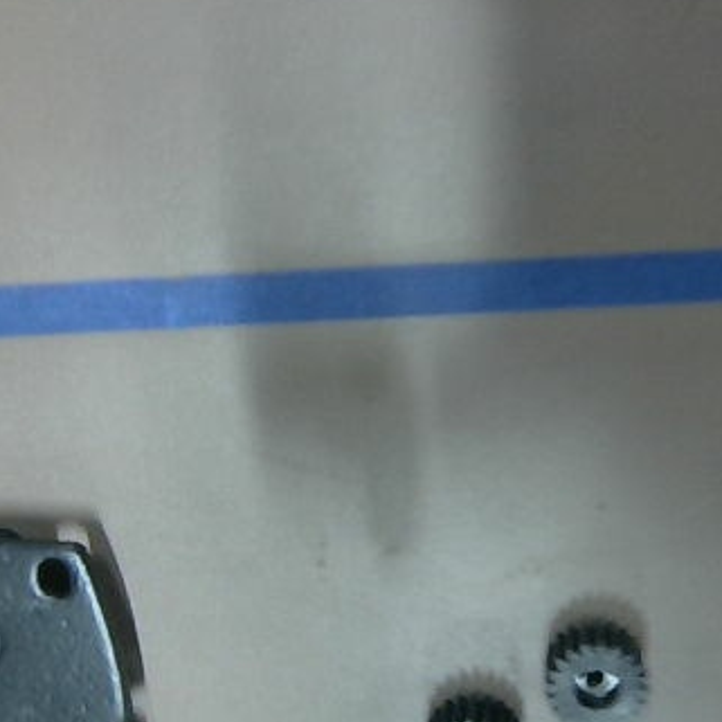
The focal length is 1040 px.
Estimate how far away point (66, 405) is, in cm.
20.9
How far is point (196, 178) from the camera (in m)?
0.194
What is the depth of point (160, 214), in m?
0.196
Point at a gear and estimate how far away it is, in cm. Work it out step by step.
Pixel: (599, 687)
Edges: (547, 673), (644, 673)
Size in the image = 644 - 547 = 97 px
Actual size ~ 2.0 cm
Distance from the camera = focal length * actual size / size in the image = 1040 * 2.0 / 97 = 21.4 cm
